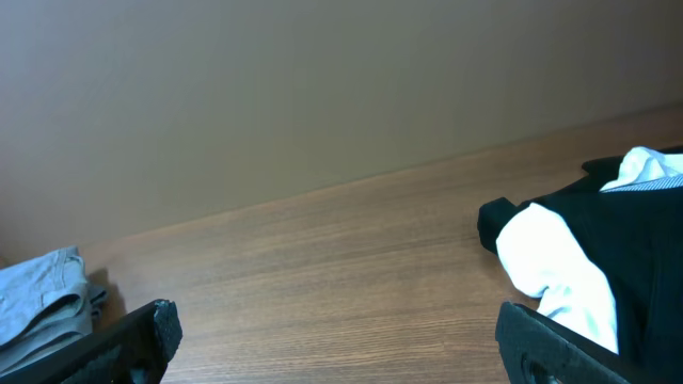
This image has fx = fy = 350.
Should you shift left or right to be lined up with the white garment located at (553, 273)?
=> Right
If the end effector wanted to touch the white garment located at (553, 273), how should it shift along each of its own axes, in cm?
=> 17.1 centimeters to the right; 10.3 centimeters down; 15.2 centimeters forward
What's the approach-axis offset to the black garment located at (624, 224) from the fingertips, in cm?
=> About 20.0 centimeters
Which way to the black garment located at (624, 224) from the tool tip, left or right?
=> Right
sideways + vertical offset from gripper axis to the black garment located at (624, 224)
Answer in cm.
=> 25.8 centimeters to the right; 8.5 centimeters down
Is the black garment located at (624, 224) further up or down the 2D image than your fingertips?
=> Up
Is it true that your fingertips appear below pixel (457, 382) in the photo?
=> No
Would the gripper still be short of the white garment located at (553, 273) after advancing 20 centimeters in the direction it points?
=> No
